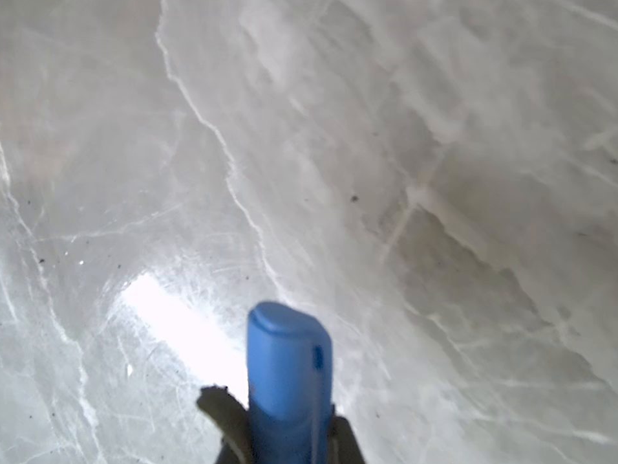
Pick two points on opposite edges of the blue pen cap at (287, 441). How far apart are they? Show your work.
True size ≈ 1.4 cm
Opposite edges: (252, 441), (325, 441)
Apparent size = 325 − 252 = 73 px
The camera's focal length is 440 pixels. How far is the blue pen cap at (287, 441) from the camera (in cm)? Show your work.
Depth = focal length × true size / apparent size = 440 × 1.4 / 73 = 8.4 cm
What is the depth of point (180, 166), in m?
0.148
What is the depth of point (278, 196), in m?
0.143
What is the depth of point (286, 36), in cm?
13.7
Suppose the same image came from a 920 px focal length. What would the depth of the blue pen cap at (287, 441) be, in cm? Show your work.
Depth = focal length × true size / apparent size = 920 × 1.4 / 73 = 17.6 cm
